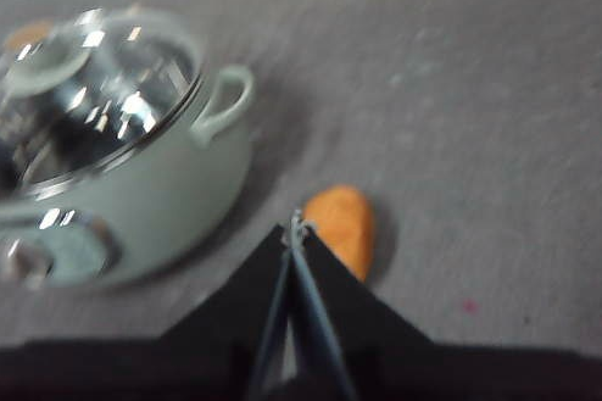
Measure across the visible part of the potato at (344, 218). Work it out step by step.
Physical size ≈ 6.0 cm
Opposite edges: (321, 191), (373, 253)
Size in the image = √((373 − 321)² + (253 − 191)²) = 81 px
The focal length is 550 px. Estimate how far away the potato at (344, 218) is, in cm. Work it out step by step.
Depth = focal length × physical size ÷ size in the image = 550 × 6.0 ÷ 81 = 40.7 cm
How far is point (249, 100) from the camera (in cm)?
41.8
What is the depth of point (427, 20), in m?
0.642
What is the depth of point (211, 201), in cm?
44.5
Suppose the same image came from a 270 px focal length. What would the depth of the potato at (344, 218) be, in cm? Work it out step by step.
Depth = focal length × physical size ÷ size in the image = 270 × 6.0 ÷ 81 = 20.0 cm
